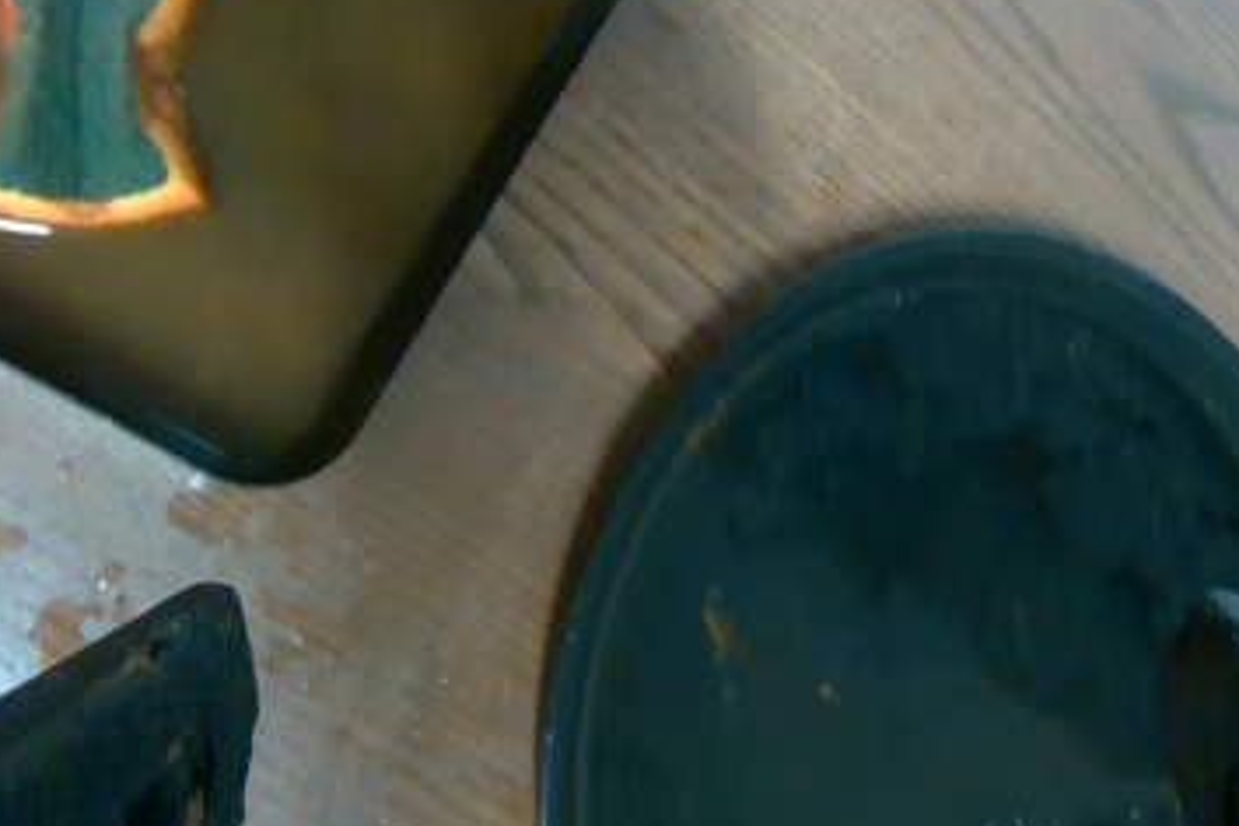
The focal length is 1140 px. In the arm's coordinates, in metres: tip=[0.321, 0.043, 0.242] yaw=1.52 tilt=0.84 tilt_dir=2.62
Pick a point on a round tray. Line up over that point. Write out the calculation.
Round tray: at (985, 456)
Where the gripper would land: (290, 580)
Gap right in the picture ≈ 0.239 m
Gap up in the picture ≈ 0.045 m
Picture right, in the arm's axes = (cos(yaw), sin(yaw)) = (cos(1.52), sin(1.52)) = (0.051, 0.999)
Picture up, in the arm's axes = (-sin(yaw), cos(yaw)) = (-0.999, 0.051)
Move = gap right × picture right + gap up × picture up = 0.239 × (0.051, 0.999) + 0.045 × (-0.999, 0.051) = (-0.033, 0.241) m
Goal = tip + move = (0.321, 0.043) + (-0.033, 0.241) = (0.288, 0.284) m
Distance to move = √((-0.033)² + 0.241²) = 0.243 m
Already lined up (within 0.02 m)? 0.243 ≥ 0.02, so no
